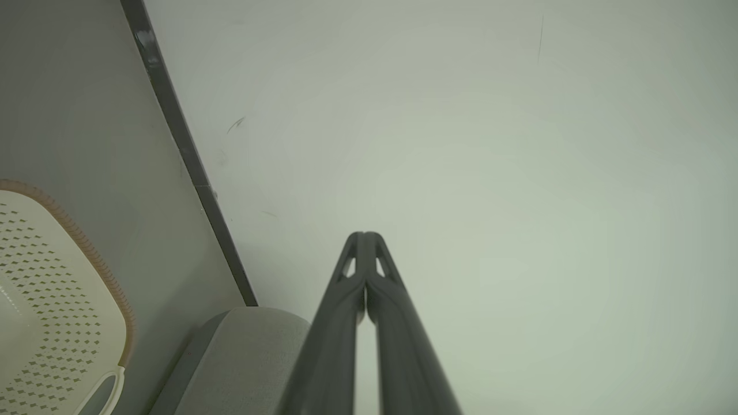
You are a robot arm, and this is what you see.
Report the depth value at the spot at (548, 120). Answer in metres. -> 0.404 metres.
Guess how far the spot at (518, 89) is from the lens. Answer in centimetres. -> 38.7 centimetres, roughly.
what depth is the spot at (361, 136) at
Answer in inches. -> The spot at (361, 136) sits about 17.7 inches away.
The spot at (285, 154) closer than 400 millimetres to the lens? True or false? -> false
